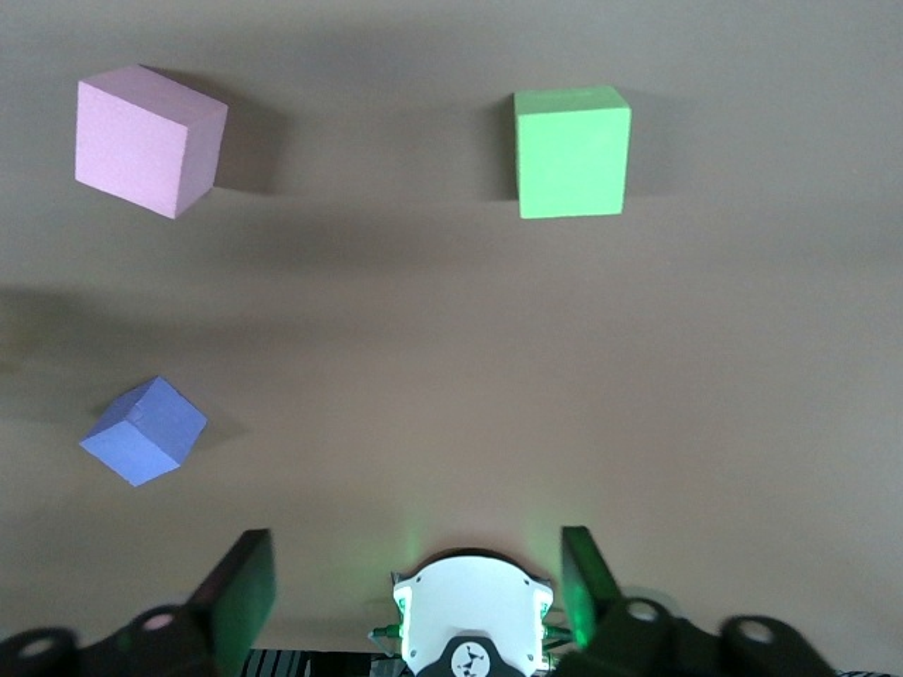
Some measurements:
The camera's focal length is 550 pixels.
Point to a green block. (572, 151)
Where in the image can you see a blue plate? I can't find the blue plate in this picture.
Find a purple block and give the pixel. (144, 432)
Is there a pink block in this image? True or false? true
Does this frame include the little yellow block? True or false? false
